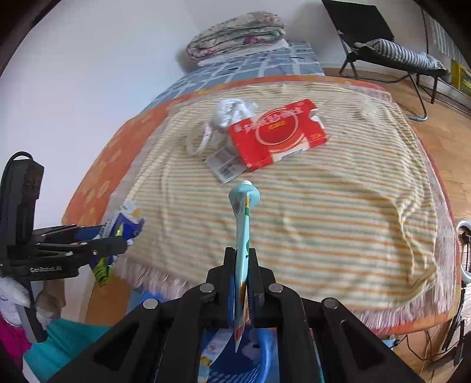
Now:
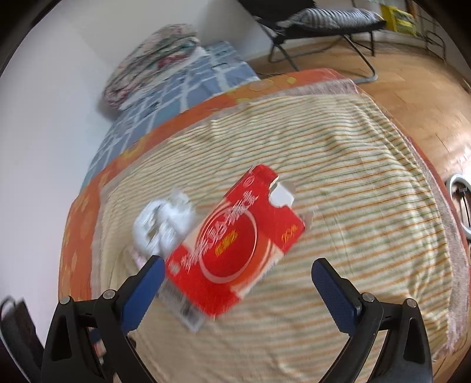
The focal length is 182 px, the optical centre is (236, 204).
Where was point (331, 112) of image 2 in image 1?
[365, 102]
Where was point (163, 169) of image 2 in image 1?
hidden
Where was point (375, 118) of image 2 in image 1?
[395, 117]
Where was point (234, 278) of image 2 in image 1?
[275, 144]
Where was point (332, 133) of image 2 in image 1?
[360, 110]
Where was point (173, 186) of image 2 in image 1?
hidden
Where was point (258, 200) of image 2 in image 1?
[302, 113]
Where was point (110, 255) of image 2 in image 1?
[168, 140]
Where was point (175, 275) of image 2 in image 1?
[236, 131]
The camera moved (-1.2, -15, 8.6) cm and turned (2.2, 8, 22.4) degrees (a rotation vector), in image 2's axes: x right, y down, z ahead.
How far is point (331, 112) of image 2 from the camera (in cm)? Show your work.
Same point in image 1: (365, 102)
Lens distortion: too large to triangulate
Depth ≈ 23.2 cm
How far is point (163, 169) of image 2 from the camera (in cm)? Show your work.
Same point in image 1: hidden, so can't triangulate
Depth ≈ 31.1 cm
